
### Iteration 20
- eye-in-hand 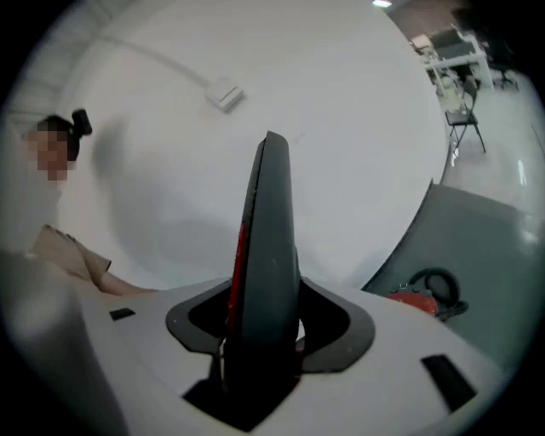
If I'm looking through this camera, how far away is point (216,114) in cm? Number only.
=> 30.5
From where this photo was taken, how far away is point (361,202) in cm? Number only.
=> 53.4
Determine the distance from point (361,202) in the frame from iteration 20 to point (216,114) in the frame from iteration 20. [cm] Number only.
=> 67.2

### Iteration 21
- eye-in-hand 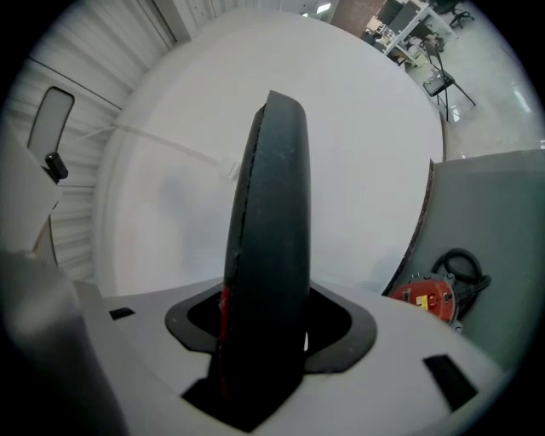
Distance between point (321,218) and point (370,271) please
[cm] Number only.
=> 50.4
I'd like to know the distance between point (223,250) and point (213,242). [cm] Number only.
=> 6.8
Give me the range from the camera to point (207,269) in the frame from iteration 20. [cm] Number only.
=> 45.1
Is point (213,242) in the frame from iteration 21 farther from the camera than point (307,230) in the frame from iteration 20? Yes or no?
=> yes
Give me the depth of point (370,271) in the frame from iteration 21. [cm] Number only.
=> 65.5
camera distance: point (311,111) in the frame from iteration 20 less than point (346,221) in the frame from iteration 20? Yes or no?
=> yes
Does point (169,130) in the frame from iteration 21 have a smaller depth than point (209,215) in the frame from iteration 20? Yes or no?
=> no
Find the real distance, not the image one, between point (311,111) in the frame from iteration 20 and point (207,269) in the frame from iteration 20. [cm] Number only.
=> 69.3
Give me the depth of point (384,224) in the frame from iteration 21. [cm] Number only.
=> 63.0
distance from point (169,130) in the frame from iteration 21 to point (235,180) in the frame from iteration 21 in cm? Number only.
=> 54.0
